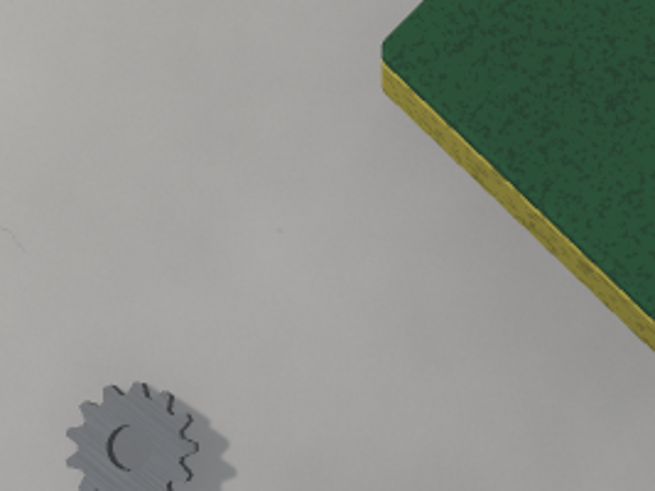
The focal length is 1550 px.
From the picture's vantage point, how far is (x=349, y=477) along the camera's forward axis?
0.307m

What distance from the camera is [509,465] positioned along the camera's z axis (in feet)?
1.006

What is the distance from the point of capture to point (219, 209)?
0.315 meters

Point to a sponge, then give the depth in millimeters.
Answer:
(653, 116), 282 millimeters

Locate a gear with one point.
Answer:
[104,435]

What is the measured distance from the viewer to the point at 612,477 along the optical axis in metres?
0.306
